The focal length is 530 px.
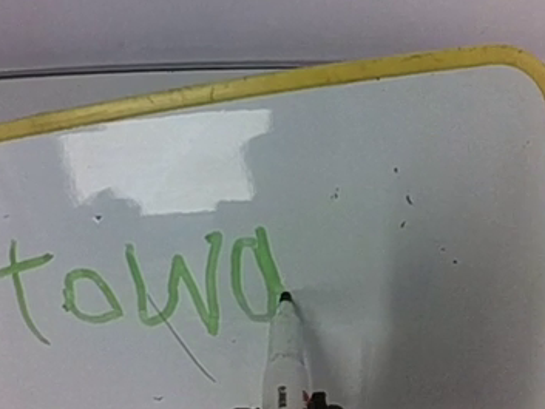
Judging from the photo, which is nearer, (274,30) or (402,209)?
(402,209)

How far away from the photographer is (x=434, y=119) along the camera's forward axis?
0.13 meters

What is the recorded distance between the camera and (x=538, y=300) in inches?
5.67

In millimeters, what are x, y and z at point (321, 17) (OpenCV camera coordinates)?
(50, -188, 512)

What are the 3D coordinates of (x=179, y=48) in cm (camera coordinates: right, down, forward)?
(-10.8, -18.0, 59.4)

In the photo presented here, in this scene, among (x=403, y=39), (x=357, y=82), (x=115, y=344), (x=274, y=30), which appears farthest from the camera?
(x=274, y=30)

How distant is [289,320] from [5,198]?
9.0cm

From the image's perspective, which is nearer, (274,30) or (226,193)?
(226,193)

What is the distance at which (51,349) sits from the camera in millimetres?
157

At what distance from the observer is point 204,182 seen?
0.14m

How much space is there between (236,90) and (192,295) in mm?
59

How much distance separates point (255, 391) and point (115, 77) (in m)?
0.50

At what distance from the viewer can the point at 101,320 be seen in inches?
6.02

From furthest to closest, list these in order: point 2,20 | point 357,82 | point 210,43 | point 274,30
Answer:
1. point 2,20
2. point 210,43
3. point 274,30
4. point 357,82

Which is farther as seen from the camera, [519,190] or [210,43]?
[210,43]

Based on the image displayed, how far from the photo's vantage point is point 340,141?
5.39 inches

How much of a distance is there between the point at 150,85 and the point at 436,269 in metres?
0.47

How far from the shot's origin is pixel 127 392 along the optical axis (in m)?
0.16

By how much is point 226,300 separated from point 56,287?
52mm

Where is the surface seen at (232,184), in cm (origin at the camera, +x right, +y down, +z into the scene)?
(-1.1, -0.5, 14.1)

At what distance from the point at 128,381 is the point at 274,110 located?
9.5 centimetres

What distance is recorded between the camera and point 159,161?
0.461ft

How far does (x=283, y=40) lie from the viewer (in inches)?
21.53
